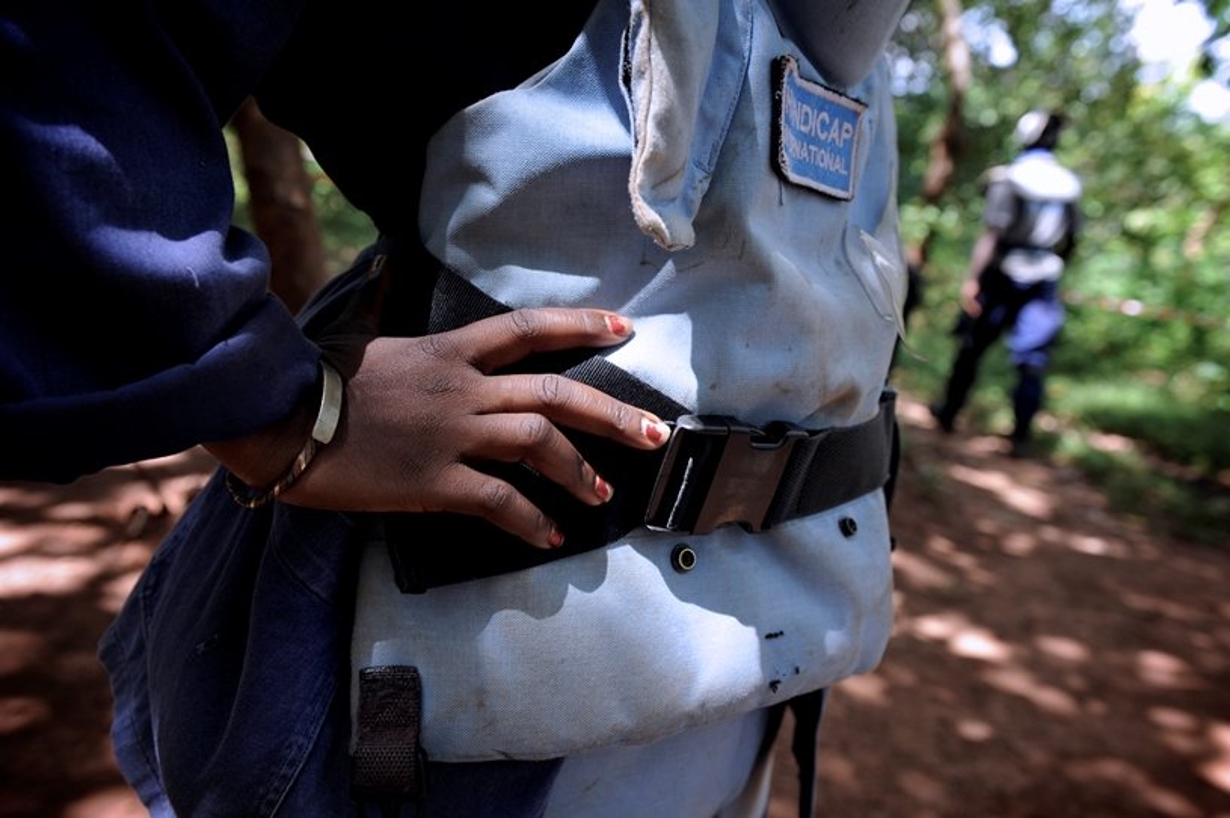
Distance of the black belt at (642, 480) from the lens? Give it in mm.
About 426 mm.
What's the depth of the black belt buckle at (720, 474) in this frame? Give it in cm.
About 42.5 cm.
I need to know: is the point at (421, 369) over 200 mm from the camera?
Yes.
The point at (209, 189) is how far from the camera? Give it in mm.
About 351 mm.
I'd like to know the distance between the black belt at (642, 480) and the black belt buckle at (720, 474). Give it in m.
About 0.035 m.
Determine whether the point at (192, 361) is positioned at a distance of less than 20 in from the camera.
Yes.
